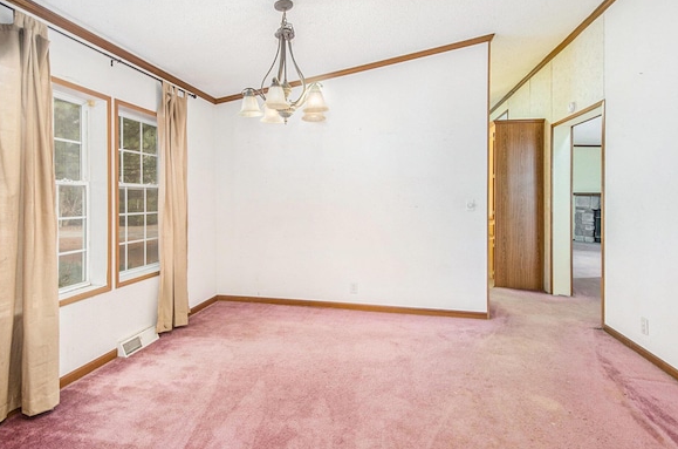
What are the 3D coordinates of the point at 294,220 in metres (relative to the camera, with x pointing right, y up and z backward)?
(-0.55, 0.05, -4.18)

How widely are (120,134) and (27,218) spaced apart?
47.6 inches

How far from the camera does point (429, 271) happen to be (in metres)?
3.76

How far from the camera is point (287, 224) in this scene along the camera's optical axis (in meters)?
4.20

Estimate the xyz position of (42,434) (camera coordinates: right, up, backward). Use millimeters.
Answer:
(-1651, -1169, -1968)

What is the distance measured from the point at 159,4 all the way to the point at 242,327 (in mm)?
2852

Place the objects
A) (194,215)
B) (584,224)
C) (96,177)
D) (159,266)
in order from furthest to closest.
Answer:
(584,224) → (194,215) → (159,266) → (96,177)

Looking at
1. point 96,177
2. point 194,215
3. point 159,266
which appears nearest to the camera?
point 96,177

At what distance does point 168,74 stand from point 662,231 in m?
4.56

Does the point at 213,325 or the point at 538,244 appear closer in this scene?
the point at 213,325

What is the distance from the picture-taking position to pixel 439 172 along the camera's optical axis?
12.1 feet

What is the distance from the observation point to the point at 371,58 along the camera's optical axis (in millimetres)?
3622

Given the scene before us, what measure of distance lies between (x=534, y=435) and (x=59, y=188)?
357cm

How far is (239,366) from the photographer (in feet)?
8.80

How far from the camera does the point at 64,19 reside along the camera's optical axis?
93.1 inches

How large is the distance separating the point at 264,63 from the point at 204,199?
1777 millimetres

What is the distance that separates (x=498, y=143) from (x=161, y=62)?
13.8 ft

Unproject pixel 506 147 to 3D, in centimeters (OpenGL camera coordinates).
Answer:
(237, 109, -459)

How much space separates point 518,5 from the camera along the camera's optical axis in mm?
2880

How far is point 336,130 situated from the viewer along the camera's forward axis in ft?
13.0

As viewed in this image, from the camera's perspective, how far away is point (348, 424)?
1.96 meters

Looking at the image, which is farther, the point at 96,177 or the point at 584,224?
the point at 584,224

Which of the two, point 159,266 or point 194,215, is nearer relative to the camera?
point 159,266
